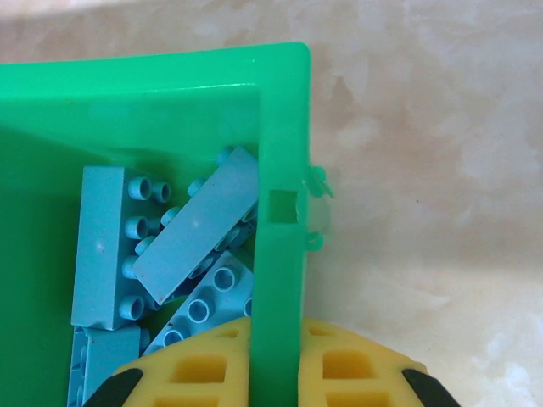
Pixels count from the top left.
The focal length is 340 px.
Query: Now find how far the spot at pixel (147, 25) is from the green bin at pixel (284, 127). (in cm)
Result: 14.2 cm or so.
Query: How far back from the lens is the green bin at pixel (284, 127), in cm?
Result: That's 7.2 cm.
Query: How far away from the viewer does the spot at pixel (147, 25) sit, in cm?
Result: It's 17.1 cm away.
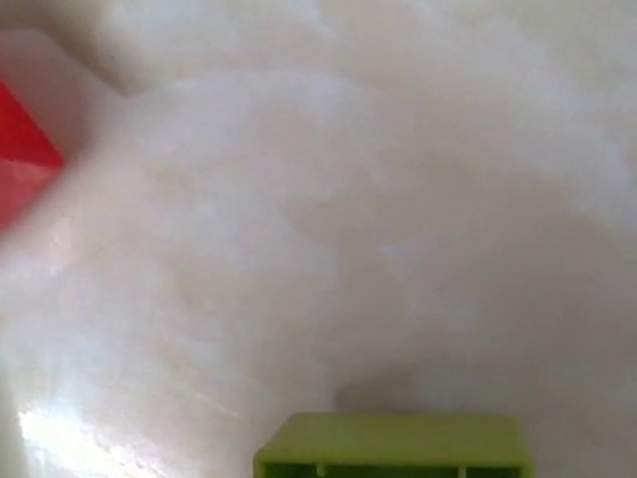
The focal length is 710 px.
Query: Now find how far the spot at pixel (328, 324) is from the spot at pixel (84, 156). (in cm)
Result: 4.4 cm or so.
Query: How far back from the lens is the spot at pixel (562, 79), in cm?
Result: That's 9.6 cm.
Query: How far away from the viewer does the spot at pixel (81, 305) sit, in cm?
Result: It's 11.1 cm away.
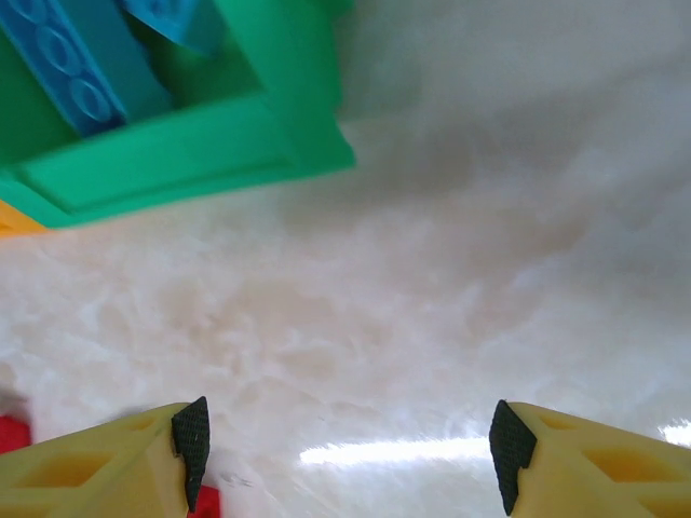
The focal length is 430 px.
Query: Now find how far the spot at pixel (269, 198) is from the bench at pixel (454, 281). (in cm)
Result: 7.3 cm or so.
Query: How far back from the lens is the bench at pixel (454, 281), in cm?
Result: That's 13.7 cm.
Query: How far away from the viewer does the spot at pixel (141, 202) sit, in cm?
Result: It's 13.9 cm away.
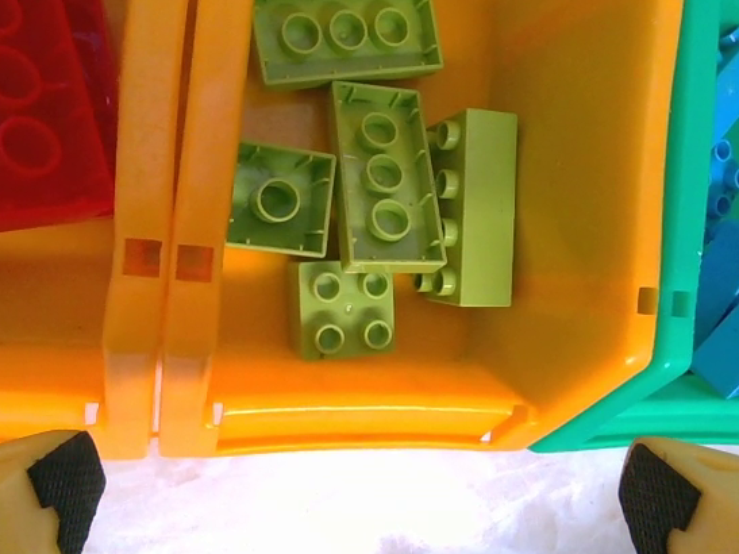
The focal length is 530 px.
Query: Now find how far the spot at pixel (605, 499) is from the green bin at pixel (677, 208). (in cm)
Result: 15.6 cm or so.
Query: How far back from the lens is the spot at pixel (342, 330), in cm?
Result: That's 17.1 cm.
Query: How far away from the viewer does the green bin at pixel (677, 208) sit, in cm?
Result: It's 14.0 cm away.
